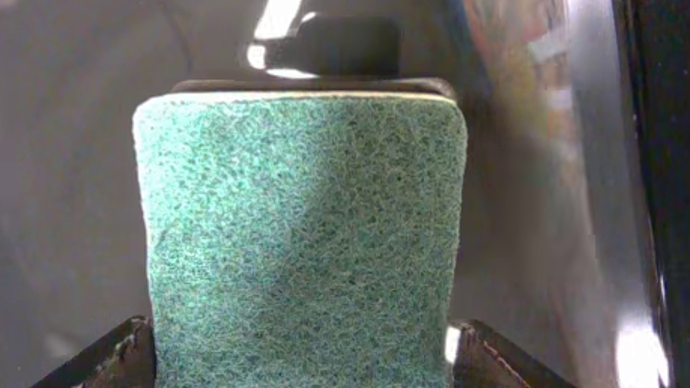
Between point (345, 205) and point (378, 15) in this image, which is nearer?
point (345, 205)

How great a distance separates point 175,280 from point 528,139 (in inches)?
3.29

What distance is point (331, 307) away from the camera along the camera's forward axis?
0.283ft

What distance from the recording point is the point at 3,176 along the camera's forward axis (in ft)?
0.370

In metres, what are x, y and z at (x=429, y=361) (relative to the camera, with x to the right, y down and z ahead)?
(0.015, 0.030, 0.091)

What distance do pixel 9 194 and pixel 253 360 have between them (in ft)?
0.254

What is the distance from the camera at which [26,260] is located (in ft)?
0.389

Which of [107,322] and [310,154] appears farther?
[107,322]

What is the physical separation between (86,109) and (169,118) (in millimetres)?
48

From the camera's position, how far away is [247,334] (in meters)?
0.087

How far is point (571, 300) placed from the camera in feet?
0.416

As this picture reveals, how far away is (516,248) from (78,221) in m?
0.108

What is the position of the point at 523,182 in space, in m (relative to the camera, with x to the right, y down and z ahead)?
(0.042, -0.003, 0.119)

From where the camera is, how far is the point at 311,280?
0.085 meters

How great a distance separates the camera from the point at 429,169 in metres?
0.081

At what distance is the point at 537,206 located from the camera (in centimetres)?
12.0

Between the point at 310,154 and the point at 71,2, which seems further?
the point at 71,2

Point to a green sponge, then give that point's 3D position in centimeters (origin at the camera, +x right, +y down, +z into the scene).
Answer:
[299, 259], at (-0.8, 1.1, 8.3)
